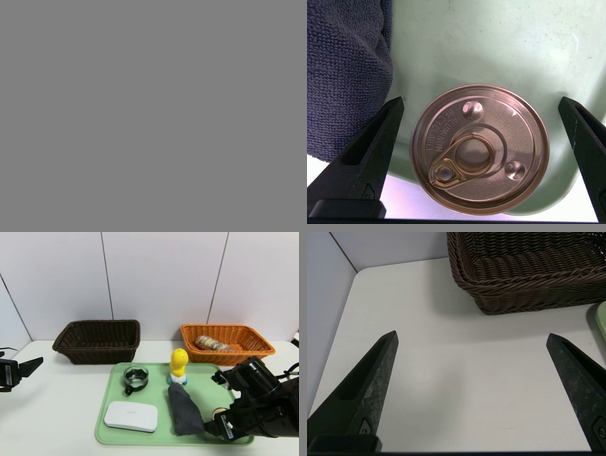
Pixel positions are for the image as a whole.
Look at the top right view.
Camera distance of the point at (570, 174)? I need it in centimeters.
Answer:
12.8 cm
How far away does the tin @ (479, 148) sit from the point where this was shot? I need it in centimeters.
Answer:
10.3 cm
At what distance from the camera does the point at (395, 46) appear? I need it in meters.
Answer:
0.131 m
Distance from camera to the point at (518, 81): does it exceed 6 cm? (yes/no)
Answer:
yes
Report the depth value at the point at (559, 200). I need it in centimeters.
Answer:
12.6 cm
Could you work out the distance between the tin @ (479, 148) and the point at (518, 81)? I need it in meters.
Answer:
0.053 m
